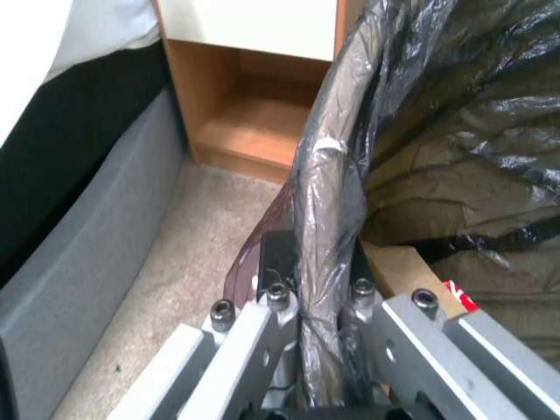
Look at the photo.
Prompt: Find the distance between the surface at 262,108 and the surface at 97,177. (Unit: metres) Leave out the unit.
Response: 0.478

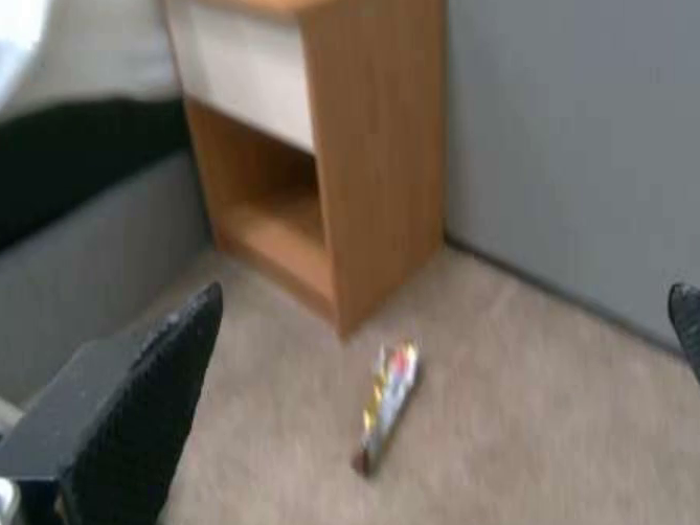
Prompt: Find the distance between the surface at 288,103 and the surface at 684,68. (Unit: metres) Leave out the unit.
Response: 0.569

